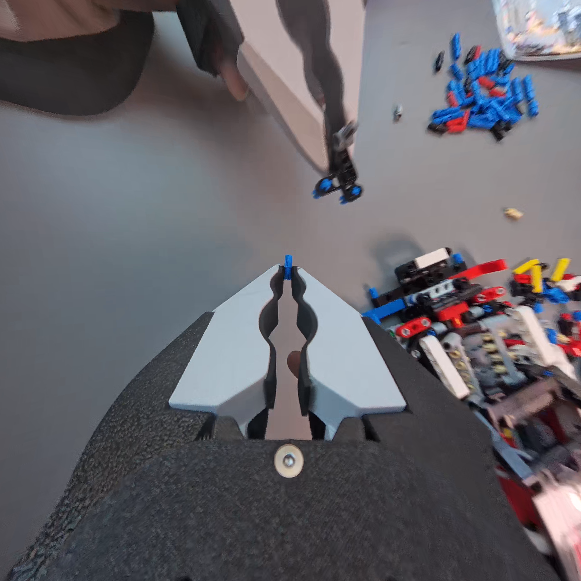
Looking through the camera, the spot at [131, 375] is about 16.7 cm away.
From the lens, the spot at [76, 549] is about 3.9 cm away.
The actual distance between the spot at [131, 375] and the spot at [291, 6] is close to 23.0 cm.
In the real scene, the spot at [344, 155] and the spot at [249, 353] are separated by 10.8 cm, point to point.
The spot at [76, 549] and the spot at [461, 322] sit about 20.6 cm from each other.
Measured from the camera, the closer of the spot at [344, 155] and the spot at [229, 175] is the spot at [344, 155].
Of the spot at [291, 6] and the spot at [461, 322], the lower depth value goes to the spot at [291, 6].
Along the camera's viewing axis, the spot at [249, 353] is 7.9 cm out.
